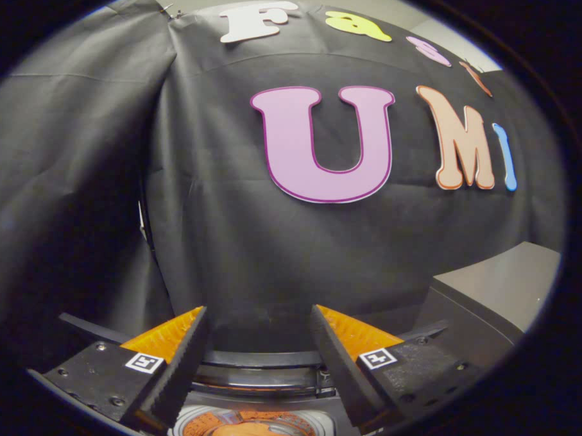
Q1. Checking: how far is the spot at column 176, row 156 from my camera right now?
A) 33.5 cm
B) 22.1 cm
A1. A)

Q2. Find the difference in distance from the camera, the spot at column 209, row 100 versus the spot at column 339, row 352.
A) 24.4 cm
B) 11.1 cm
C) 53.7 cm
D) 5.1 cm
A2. A)

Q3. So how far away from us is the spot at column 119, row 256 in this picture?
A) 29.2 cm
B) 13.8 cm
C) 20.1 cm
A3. A)

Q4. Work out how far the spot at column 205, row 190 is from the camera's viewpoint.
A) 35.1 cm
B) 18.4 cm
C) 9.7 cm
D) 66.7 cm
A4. A)

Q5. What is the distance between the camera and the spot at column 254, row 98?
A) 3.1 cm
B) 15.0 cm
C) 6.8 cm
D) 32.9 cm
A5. D)

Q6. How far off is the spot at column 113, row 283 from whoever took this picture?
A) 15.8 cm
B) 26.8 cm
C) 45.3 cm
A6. B)

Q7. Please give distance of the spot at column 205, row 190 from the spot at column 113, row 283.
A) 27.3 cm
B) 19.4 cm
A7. A)

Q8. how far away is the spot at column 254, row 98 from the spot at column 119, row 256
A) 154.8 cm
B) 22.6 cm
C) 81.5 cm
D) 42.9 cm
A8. D)

